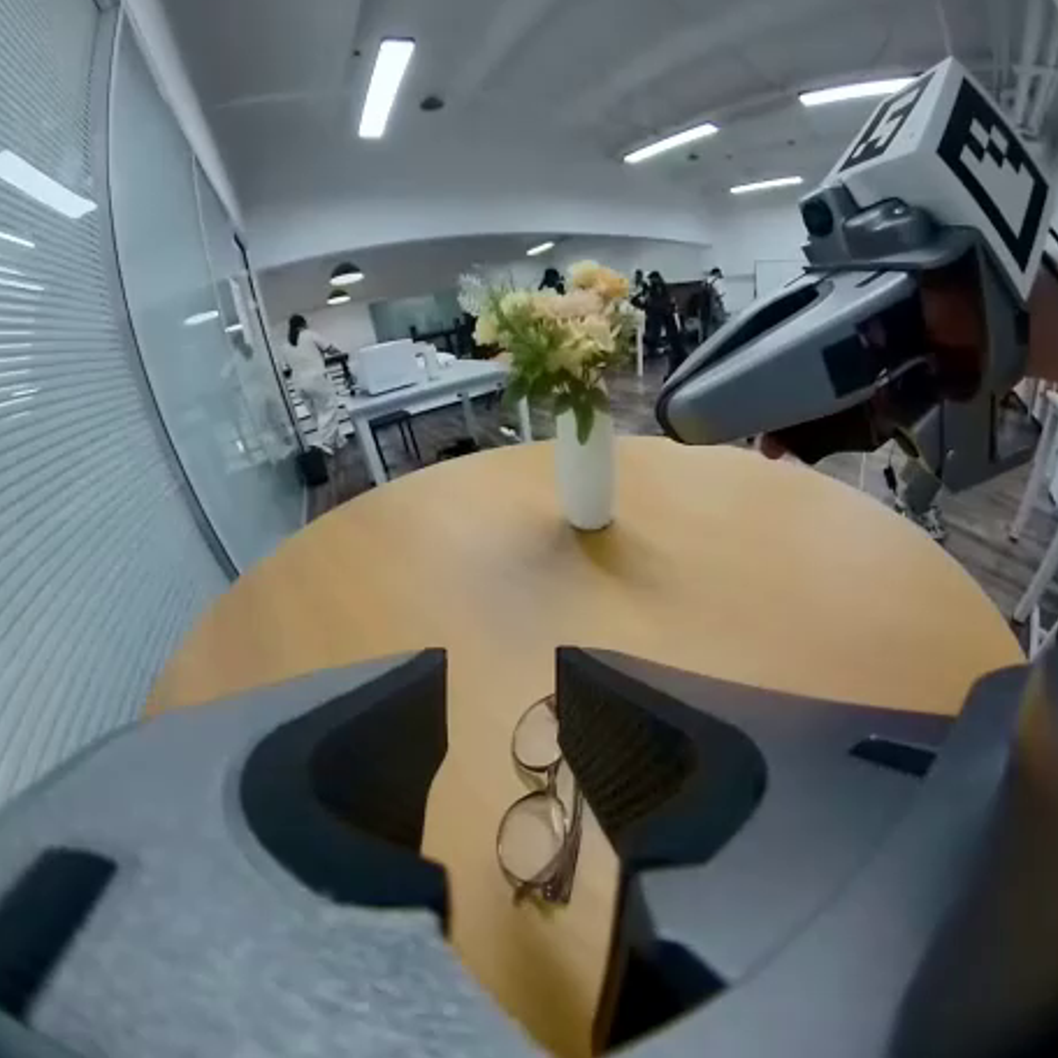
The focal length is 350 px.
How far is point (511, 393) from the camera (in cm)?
36.3
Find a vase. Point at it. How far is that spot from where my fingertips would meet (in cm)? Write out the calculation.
Where the fingertips would meet: at (522, 641), depth ≈ 11.0 cm
Vase: at (585, 472), depth ≈ 42.7 cm
Ahead = object depth − fingertip depth = 42.7 − 11.0 = 31.7 cm
Right of the fingertips ≈ 10.1 cm
Down from the fingertips ≈ -6.4 cm
Total distance = √(ahead² + right² + down²) = √(31.7² + 10.1² + (-6.4)²) = 33.9 cm
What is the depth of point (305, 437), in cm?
393.1
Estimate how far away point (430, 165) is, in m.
3.319
